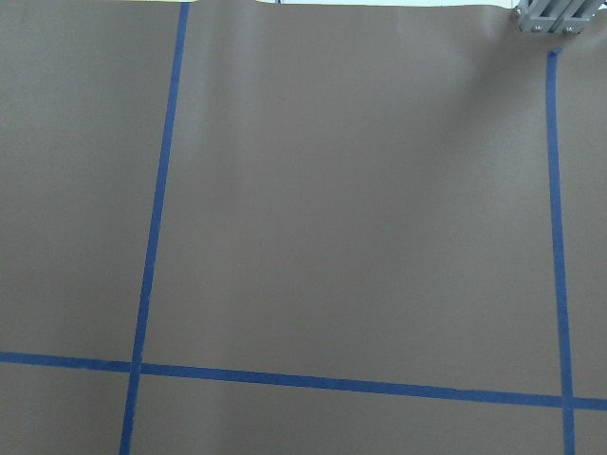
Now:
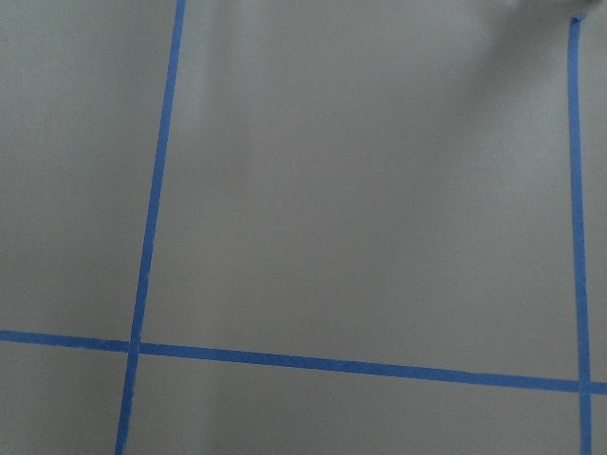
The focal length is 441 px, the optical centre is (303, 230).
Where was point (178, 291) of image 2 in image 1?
[178, 313]
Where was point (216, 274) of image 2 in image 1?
[215, 296]
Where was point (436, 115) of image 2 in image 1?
[423, 143]
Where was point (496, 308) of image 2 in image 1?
[482, 327]
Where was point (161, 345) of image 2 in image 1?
[162, 365]
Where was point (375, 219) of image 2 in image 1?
[366, 242]
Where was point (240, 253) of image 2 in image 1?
[238, 276]
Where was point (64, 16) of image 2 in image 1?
[69, 49]
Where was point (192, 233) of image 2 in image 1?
[191, 257]
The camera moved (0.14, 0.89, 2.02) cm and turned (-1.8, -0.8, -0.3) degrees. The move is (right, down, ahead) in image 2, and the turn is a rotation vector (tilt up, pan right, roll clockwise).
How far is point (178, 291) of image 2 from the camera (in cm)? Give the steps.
Same point in image 1: (178, 313)
Lens distortion: small
With the camera's turn undone = (178, 313) rotated by (1.8, 0.8, 0.3) degrees = (185, 298)
Parallax in x = 185 − 178 = 7 px, too small to triangulate
Depth ≈ 41.2 cm
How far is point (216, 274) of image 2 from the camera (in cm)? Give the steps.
Same point in image 1: (215, 296)
Lens distortion: small
With the camera's turn undone = (215, 296) rotated by (1.8, 0.8, 0.3) degrees = (221, 281)
Parallax in y = 281 − 274 = 7 px, too small to triangulate
Depth ≈ 41.4 cm
